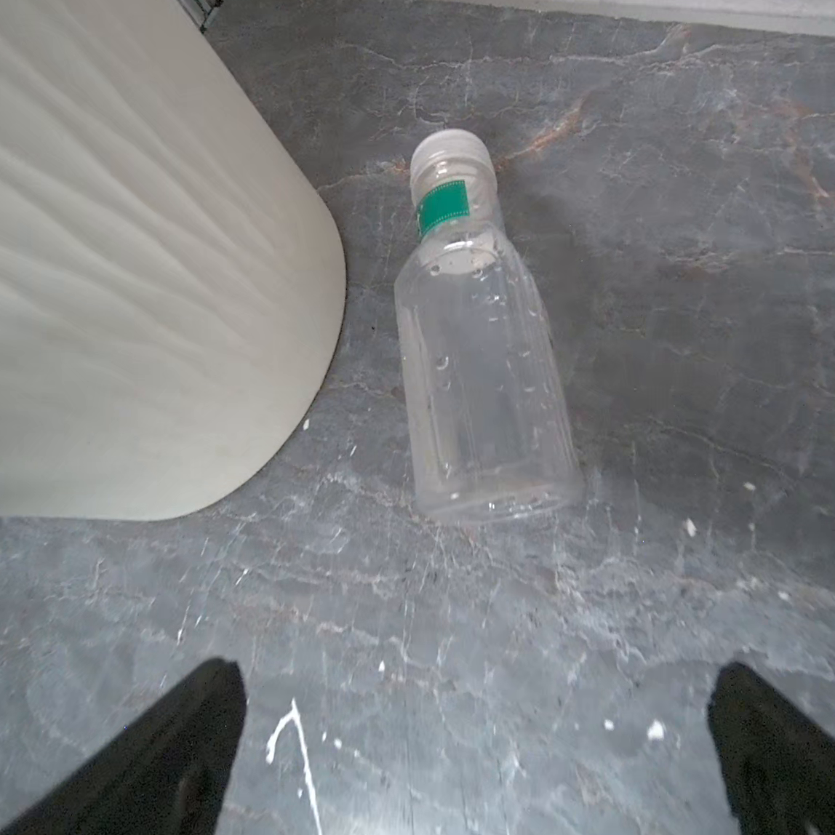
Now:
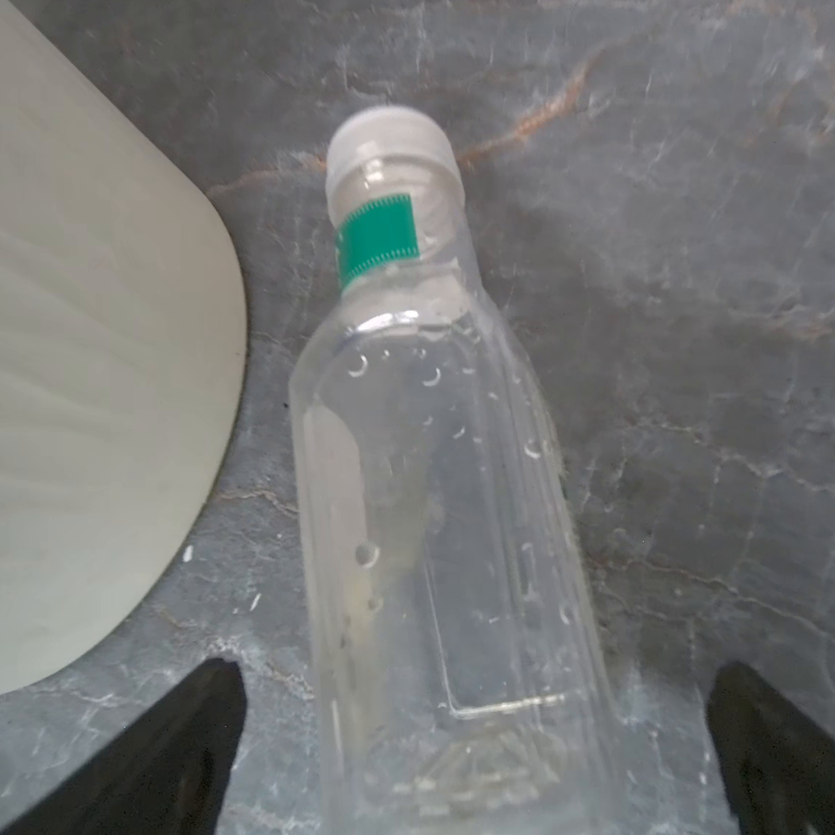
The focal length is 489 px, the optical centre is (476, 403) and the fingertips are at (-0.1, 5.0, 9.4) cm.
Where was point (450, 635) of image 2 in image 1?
[486, 403]
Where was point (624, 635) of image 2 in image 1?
[591, 453]
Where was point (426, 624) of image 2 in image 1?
[473, 398]
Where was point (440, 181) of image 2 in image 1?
[482, 174]
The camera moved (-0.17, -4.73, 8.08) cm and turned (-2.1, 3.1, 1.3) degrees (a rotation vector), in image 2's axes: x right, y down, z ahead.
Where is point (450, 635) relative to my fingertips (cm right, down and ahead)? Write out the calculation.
In image 1: (486, 403)
Lens distortion: small
Without the rotation = (486, 403) rotated by (2.1, -3.1, -1.3) degrees = (459, 385)
Parallax in y = 385 - 635 = -250 px
Pixels from centre = 385 - 403 = -18 px
Depth = (focal length * move down - pixels from centre * move ahead) / parallax = (489 * (-4.73) - (-18) * 8.08) / (-250) = (-2312.97 - (-145.44)) / (-250) = -2167.53 / (-250) = 8.7 cm
Right of the camera ~ -0.5 cm
Down from the camera ~ 3.8 cm
From the fingertips = (right, down, depth) - fingertips = (-0.5, 3.8, 8.7) - (-0.1, 5.0, 9.4) = (-0.4, -1.2, -0.7) cm
Would closing now pinch that exact spot? maybe
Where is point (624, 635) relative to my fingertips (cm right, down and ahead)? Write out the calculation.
In image 1: (591, 453)
Lens distortion: small
Without the rotation = (591, 453) rotated by (2.1, -3.1, -1.3) degrees = (564, 432)
Parallax in y = 432 - 635 = -203 px
Pixels from centre = 432 - 403 = 29 px
Depth = (focal length * move down - pixels from centre * move ahead) / parallax = (489 * (-4.73) - 29 * 8.08) / (-203) = (-2312.97 - 234.32) / (-203) = -2547.29 / (-203) = 12.5 cm
Right of the camera ~ 3.8 cm
Down from the camera ~ 5.6 cm
From the fingertips = (right, down, depth) - fingertips = (3.8, 5.6, 12.5) - (-0.1, 5.0, 9.4) = (3.9, 0.6, 3.1) cm
Would closing now pinch that exact spot? no
